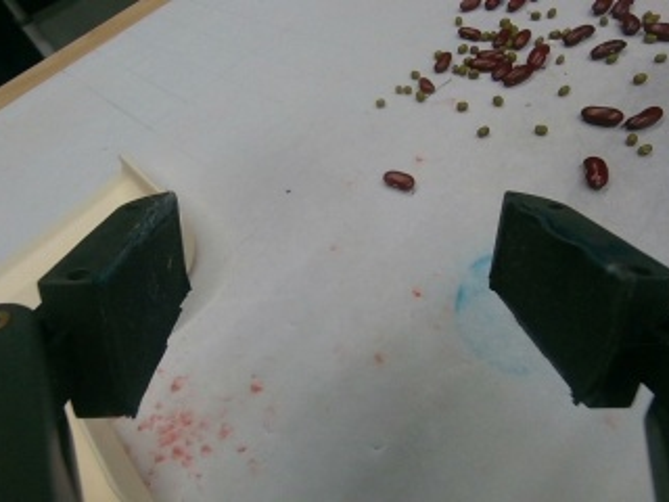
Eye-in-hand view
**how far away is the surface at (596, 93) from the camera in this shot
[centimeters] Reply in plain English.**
The depth is 21.6 cm.

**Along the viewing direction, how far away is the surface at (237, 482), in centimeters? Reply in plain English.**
Roughly 14.6 cm.

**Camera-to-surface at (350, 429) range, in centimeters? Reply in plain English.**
Estimated at 14.9 cm.

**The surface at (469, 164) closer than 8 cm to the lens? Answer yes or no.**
no

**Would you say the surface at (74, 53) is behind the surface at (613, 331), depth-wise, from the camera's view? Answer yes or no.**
yes

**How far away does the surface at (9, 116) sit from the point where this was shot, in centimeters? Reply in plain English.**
About 33.3 cm from the camera.

